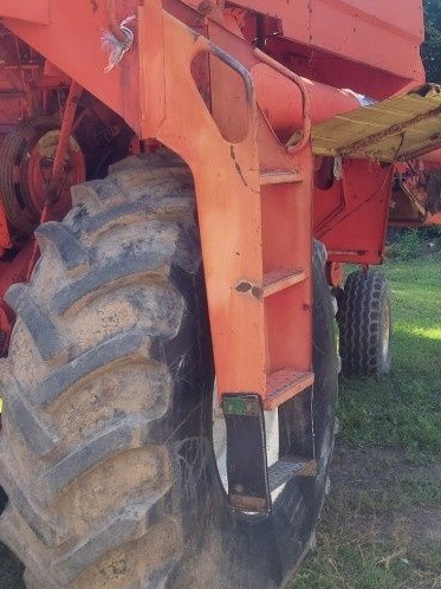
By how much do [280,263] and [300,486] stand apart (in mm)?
820

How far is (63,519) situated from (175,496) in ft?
0.90

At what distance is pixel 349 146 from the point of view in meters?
3.95

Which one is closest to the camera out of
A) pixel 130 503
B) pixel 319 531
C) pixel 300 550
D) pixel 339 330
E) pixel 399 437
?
pixel 130 503

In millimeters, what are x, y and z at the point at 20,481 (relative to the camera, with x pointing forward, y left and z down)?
(2451, 487, 448)

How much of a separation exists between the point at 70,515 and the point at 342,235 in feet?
12.4

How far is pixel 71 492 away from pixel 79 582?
0.72 ft

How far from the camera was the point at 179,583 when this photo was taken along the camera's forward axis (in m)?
2.53

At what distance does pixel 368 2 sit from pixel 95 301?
3432mm

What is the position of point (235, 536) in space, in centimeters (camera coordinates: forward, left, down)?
(282, -4, 65)

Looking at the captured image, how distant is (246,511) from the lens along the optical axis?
277 centimetres

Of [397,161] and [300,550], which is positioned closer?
[300,550]

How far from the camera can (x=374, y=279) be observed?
262 inches

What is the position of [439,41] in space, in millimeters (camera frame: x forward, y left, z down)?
(20548, -4650, -5340)

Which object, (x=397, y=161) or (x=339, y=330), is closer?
(x=397, y=161)

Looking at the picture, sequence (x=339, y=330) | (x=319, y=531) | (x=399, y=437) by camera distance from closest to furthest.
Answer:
(x=319, y=531), (x=399, y=437), (x=339, y=330)

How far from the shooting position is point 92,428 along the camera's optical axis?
2410 mm

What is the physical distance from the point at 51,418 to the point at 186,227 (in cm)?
63

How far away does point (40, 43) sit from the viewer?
2.69m

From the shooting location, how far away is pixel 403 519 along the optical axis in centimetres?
412

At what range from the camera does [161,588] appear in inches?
96.5

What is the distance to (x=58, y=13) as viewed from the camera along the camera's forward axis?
8.75 ft
